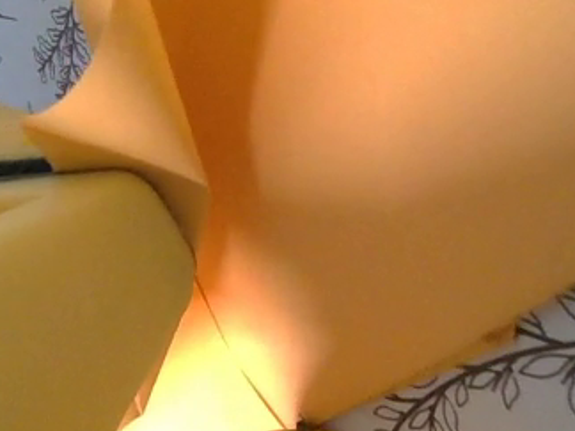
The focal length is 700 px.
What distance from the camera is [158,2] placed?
0.08 meters

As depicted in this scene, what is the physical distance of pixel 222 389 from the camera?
100 millimetres

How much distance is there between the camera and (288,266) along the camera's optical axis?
8.2 centimetres

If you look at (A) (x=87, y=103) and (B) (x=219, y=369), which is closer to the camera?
(A) (x=87, y=103)

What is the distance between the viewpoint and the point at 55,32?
0.11m

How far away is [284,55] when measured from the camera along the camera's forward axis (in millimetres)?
71

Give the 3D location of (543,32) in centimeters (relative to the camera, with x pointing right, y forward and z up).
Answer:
(2.0, 5.3, 1.4)

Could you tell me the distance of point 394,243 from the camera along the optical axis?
7.0 cm

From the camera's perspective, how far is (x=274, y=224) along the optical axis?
0.265ft

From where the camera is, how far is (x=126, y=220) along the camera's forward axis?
0.07 metres

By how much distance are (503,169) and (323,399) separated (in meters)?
0.04

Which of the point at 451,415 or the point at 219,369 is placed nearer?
the point at 451,415

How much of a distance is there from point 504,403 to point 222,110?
0.04 metres

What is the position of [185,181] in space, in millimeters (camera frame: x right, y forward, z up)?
(-11, 75, 4)

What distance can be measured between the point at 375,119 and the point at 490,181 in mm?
13

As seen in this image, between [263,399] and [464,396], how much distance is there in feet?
0.10

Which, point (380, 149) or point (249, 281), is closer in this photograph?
point (380, 149)

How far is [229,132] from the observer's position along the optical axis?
3.15 inches

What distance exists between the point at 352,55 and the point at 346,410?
4.5 centimetres

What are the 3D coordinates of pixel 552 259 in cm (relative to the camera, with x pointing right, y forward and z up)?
(2.3, 6.0, -0.4)
